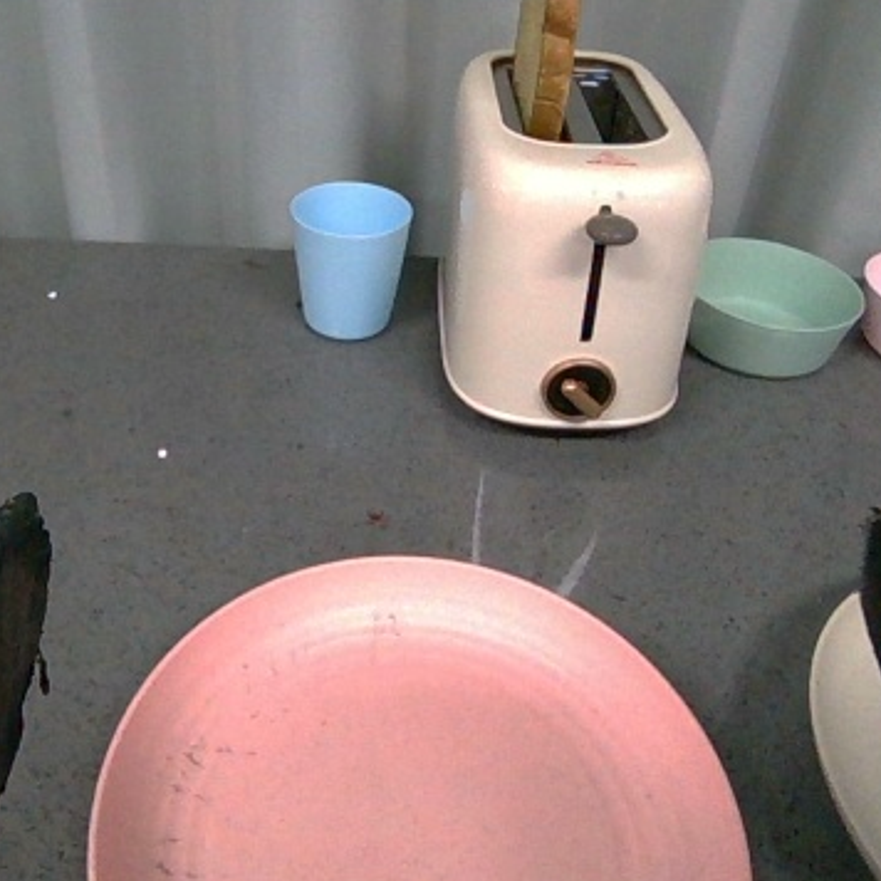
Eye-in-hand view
In the wrist camera image, pointing straight at the pink plate at (414, 741) requires the gripper to move down.
The pink plate at (414, 741) lies ahead of the gripper tips, along the gripper axis, by 18.3 cm.
